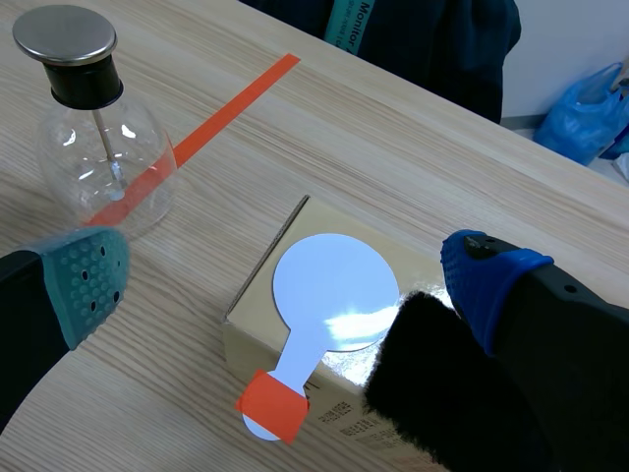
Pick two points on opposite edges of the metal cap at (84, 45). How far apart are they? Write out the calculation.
Physical size ≈ 4.5 cm
Endpoints: (46, 73), (112, 26)
Size in pixels = √((112 - 46)² + (73 - 26)²) = 81 px
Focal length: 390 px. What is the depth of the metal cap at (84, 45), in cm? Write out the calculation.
Distance from the camera = focal length × physical size / size in pixels = 390 × 4.5 / 81 = 21.7 cm
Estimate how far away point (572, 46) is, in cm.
139.0
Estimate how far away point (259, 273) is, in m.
0.208
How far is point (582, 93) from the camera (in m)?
1.496
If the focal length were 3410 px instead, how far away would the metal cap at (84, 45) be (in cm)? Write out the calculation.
Distance from the camera = focal length × physical size / size in pixels = 3410 × 4.5 / 81 = 189.4 cm
